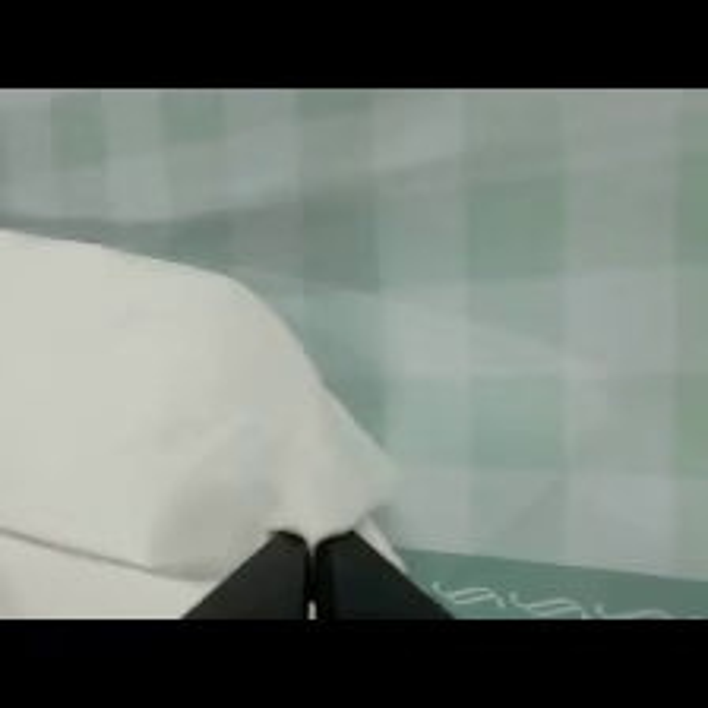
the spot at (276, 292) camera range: 350 mm.
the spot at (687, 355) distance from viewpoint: 269 mm.
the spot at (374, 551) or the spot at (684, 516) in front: The spot at (374, 551).
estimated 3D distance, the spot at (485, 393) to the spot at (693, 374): 78 mm.
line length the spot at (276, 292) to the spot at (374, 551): 206 mm.
